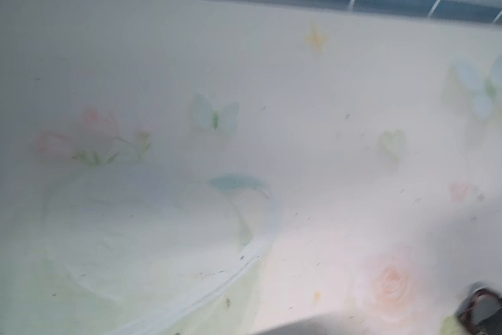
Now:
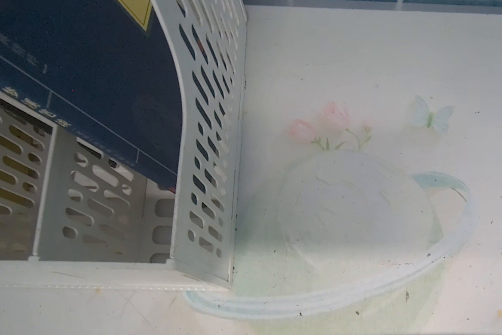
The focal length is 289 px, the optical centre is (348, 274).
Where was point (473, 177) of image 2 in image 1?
[273, 175]
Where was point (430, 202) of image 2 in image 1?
[234, 206]
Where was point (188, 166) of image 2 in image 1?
out of view
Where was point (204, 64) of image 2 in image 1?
out of view
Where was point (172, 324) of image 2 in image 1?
out of view
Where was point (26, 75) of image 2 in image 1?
out of view
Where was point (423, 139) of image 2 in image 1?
[215, 141]
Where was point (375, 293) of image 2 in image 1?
[193, 309]
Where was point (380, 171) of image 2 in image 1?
[171, 182]
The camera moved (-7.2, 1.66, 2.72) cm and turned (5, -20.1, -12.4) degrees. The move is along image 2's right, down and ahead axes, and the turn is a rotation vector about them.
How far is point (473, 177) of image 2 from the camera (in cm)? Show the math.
In image 1: (273, 175)
Lens distortion: small, but non-square pixels can throw off triangulation
Estimated depth ≈ 27.8 cm
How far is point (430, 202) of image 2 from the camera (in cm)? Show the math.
In image 1: (234, 206)
Lens distortion: small
Corrected for the turn = (234, 206) rotated by (-5, 20.1, 12.4) degrees = (354, 225)
Parallax in x = 354 - 430 = -76 px
Pixels from centre = 354 - 348 = 6 px
Depth = (focal length · move right - pixels from centre · move ahead) / parallax = (289 · (-7.2) - 6 · 2.72) / (-76) = (-2080.8 - 16.32) / (-76) = -2097.12 / (-76) = 27.6 cm
